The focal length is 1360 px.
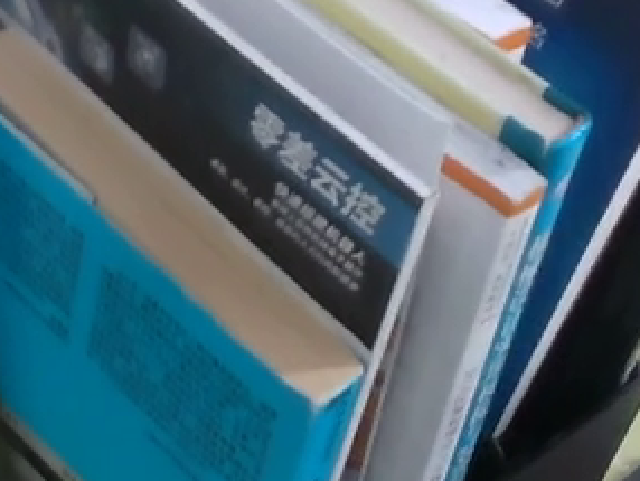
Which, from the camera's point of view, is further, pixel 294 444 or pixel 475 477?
pixel 475 477

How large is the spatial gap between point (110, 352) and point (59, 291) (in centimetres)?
2.6

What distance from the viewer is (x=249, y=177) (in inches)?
14.05

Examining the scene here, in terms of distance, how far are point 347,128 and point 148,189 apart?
8.1 cm

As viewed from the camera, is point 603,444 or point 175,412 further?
point 603,444

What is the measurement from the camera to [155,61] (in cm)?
37.0

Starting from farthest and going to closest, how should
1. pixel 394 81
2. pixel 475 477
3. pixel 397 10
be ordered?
pixel 475 477
pixel 397 10
pixel 394 81

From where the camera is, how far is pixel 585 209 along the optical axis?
1.513 ft

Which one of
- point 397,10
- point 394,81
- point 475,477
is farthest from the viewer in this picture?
point 475,477

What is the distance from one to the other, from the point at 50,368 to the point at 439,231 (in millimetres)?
136

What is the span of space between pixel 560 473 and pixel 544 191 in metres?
0.21

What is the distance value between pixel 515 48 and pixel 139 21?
11.0 centimetres

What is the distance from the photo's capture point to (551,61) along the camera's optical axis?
17.49 inches

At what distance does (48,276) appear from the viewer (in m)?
0.41

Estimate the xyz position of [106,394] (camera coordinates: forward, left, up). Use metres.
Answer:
(0.407, 0.065, -0.047)

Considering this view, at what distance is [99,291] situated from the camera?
0.39 metres

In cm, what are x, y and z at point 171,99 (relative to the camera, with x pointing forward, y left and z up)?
(37.1, 4.0, 3.8)

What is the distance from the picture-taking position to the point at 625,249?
520 millimetres

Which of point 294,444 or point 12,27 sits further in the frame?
point 12,27

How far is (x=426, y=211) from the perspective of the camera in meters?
0.32

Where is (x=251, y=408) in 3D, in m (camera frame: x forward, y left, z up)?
(0.356, 0.018, -0.044)

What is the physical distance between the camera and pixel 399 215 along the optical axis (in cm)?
31.8
